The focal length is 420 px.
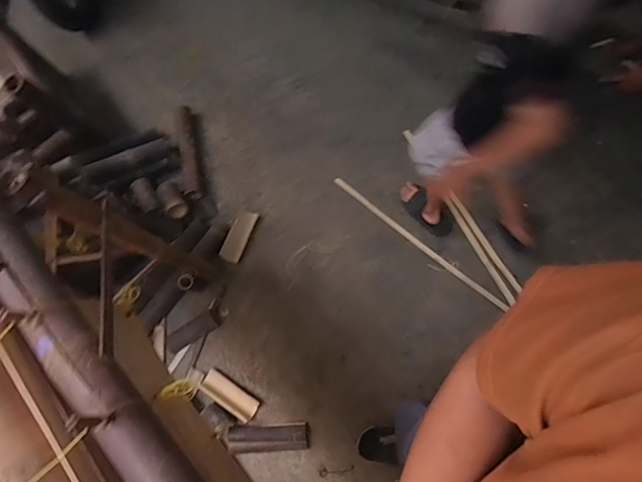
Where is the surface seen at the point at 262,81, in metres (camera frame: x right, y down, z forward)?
(-0.256, -0.698, 1.832)

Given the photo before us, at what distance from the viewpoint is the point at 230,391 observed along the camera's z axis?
142.1 centimetres

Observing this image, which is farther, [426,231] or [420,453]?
[426,231]

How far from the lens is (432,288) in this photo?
1.527 metres

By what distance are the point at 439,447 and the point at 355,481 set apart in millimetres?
1076

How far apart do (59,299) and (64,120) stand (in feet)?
4.246

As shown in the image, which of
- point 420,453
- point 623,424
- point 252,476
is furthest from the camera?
point 252,476

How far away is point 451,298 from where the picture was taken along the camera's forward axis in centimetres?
150.0

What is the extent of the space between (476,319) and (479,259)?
0.240 meters

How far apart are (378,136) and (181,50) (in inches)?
37.78

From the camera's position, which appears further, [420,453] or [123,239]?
[123,239]

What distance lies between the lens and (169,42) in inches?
75.47

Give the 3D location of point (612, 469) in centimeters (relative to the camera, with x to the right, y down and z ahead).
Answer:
(13.7, 10.7, 19.6)

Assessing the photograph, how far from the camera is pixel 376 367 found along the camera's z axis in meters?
1.453

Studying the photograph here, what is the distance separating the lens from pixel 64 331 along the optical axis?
588mm

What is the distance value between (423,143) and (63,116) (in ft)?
4.490

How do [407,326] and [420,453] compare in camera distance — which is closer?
[420,453]

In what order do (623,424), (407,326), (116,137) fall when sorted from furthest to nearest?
(116,137), (407,326), (623,424)

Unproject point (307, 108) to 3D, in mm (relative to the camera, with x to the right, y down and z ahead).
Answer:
(-60, -586, 1844)

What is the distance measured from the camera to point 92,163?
1628 millimetres

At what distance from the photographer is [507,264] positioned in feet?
5.053

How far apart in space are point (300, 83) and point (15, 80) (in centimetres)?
102.9

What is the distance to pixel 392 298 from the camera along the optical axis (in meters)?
1.553
